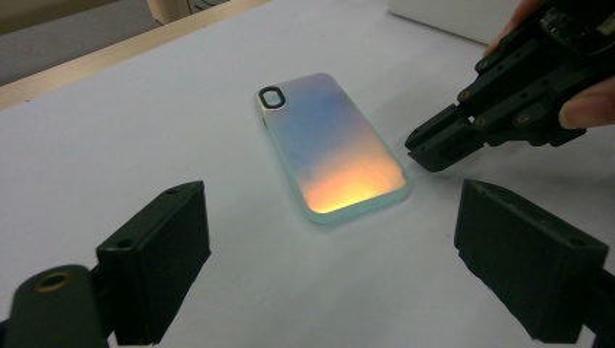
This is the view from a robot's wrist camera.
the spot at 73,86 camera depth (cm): 31
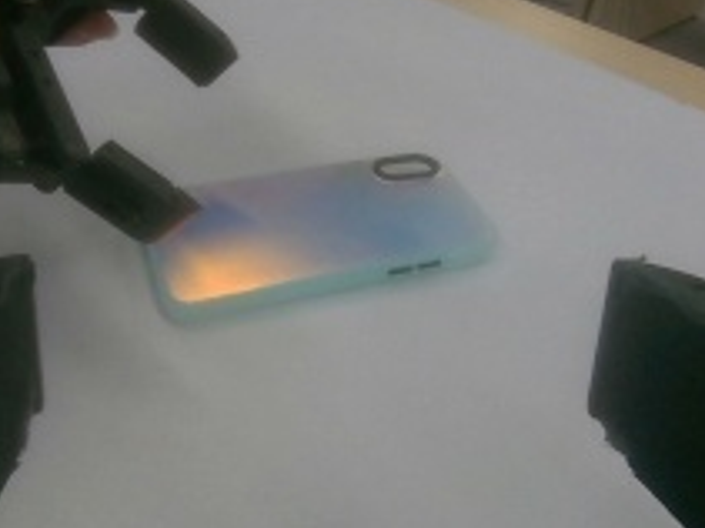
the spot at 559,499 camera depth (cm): 24
